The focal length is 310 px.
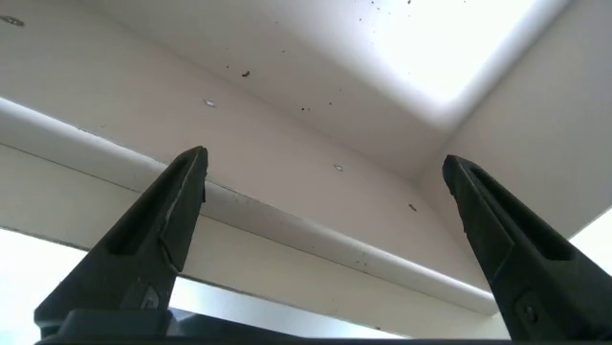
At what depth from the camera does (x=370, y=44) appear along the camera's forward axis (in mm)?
248

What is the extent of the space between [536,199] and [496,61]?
4.81 inches

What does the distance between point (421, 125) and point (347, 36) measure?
0.108m

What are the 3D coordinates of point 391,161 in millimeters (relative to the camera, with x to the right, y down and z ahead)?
(88, -10, 308)

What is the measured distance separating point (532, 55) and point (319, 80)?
0.171 m

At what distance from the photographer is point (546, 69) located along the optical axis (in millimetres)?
231

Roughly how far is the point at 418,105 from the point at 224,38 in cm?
17.4

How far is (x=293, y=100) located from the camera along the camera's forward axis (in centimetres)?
26.3

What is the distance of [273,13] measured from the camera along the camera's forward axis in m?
0.231

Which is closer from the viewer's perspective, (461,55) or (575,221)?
(575,221)

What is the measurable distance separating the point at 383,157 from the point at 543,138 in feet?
0.419

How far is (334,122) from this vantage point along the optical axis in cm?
28.1

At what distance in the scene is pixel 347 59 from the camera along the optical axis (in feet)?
0.833

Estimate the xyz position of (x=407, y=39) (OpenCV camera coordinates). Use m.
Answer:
(0.084, -0.106, 0.247)

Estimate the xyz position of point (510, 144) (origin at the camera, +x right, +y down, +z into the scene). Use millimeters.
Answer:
(161, -21, 239)

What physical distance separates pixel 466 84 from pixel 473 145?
2.09 inches

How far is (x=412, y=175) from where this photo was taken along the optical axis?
315mm

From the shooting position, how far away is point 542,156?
0.699ft

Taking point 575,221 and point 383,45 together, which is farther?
point 383,45

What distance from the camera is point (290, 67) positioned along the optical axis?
0.822ft

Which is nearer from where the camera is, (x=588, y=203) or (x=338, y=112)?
(x=588, y=203)
